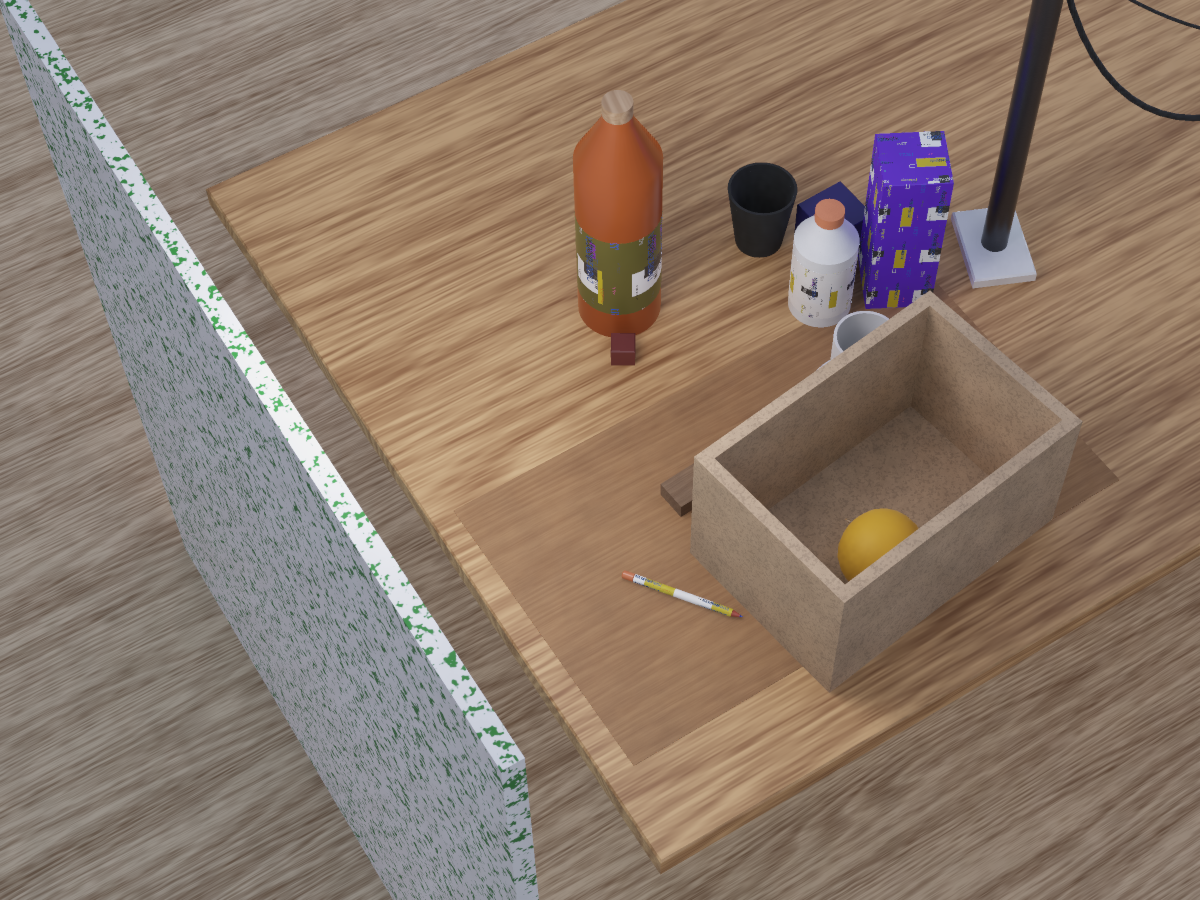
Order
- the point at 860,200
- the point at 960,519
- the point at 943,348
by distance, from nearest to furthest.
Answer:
the point at 960,519
the point at 943,348
the point at 860,200

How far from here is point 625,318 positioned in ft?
7.163

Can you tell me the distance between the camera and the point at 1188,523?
6.802 feet

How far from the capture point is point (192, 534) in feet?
8.771

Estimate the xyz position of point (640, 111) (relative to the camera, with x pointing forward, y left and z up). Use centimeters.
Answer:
(239.0, -4.6, 38.5)

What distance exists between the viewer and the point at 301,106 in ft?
10.799

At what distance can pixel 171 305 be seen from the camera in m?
1.914

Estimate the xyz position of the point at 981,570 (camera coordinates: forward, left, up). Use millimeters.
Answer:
(2035, -369, -117)

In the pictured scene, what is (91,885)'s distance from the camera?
101.34 inches

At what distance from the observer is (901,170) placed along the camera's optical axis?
2.073 meters

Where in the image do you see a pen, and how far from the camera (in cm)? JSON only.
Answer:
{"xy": [680, 594], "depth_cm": 202.7}

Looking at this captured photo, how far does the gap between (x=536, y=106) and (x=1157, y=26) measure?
2.404 ft

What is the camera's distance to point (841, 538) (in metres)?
2.002

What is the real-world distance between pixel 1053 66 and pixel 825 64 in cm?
26.2

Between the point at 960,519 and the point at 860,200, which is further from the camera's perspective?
the point at 860,200

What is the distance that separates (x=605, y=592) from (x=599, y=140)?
1.425 ft

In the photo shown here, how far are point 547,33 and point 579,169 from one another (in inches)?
55.26

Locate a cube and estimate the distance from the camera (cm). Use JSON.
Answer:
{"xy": [623, 349], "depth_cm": 217.1}

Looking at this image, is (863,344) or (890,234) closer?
(863,344)
